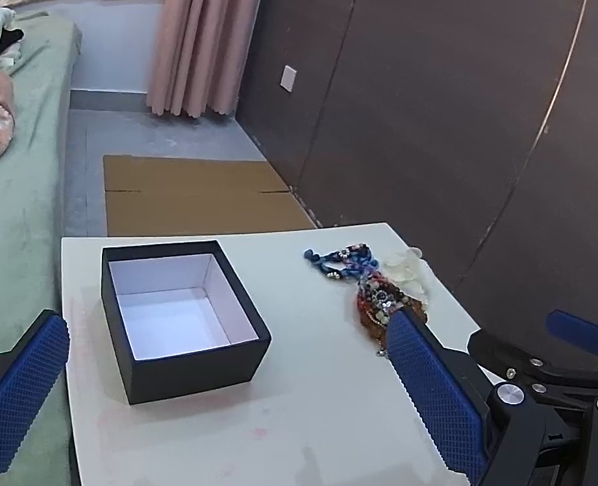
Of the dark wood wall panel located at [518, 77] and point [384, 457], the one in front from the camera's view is point [384, 457].
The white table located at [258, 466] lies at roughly 10.2 inches from the camera.
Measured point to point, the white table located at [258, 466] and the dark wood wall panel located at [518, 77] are 32.7 inches apart.
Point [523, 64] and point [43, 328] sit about 35.4 inches from each other.
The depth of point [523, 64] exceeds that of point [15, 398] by 24.3 inches.
